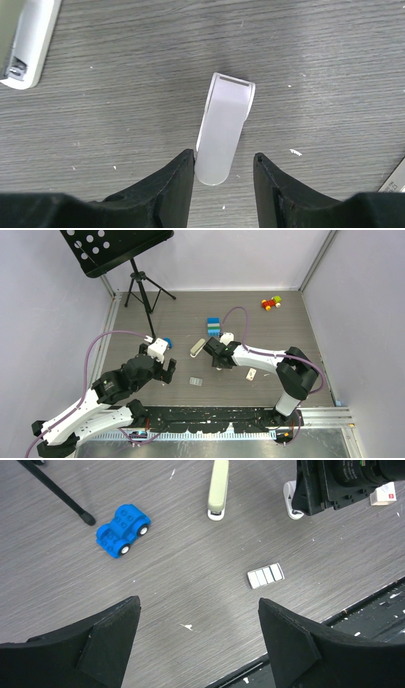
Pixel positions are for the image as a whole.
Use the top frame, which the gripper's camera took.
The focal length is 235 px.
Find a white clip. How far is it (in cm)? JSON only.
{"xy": [227, 114], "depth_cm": 14.4}
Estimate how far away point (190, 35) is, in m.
0.151
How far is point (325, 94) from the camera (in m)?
0.162
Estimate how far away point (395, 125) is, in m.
0.168
